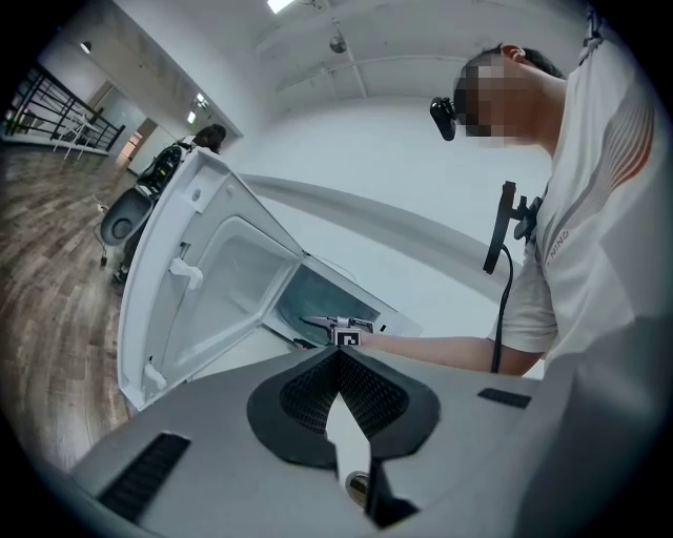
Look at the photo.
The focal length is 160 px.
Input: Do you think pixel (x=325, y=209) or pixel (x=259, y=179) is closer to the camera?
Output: pixel (x=325, y=209)
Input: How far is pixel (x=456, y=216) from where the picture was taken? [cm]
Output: approximately 63.9 cm
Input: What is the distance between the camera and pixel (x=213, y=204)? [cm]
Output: approximately 8.5 cm
